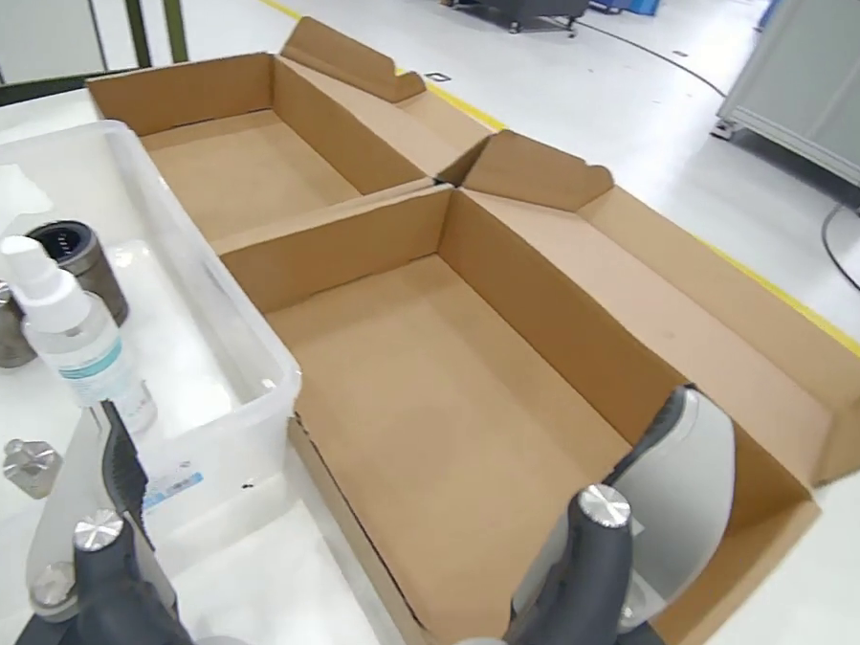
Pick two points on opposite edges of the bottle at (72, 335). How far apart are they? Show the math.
Physical size ≈ 4.1 cm
Opposite edges: (44, 359), (106, 307)
Size in pixels = √((106 − 44)² + (359 − 307)²) = 81 px
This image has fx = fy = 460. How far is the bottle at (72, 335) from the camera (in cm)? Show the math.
Depth = focal length × physical size ÷ size in pixels = 460 × 4.1 ÷ 81 = 23.3 cm
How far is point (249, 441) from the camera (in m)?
0.232
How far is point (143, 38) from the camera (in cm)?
100.0
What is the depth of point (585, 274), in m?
0.348
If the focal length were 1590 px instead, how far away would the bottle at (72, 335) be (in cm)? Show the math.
Depth = focal length × physical size ÷ size in pixels = 1590 × 4.1 ÷ 81 = 80.5 cm
